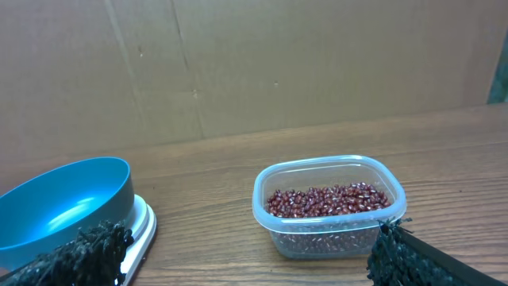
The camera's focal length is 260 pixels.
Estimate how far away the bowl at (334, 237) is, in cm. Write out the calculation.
True size ~ 15.1 cm
Opposite edges: (254, 215), (404, 199)
Size in the image = sqrt((404 - 254)**2 + (215 - 199)**2) = 151 px
Distance from the camera = focal length * true size / size in the image = 260 * 15.1 / 151 = 26.0 cm
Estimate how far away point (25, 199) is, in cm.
34.1
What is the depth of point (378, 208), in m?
0.27
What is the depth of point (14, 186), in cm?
58.2
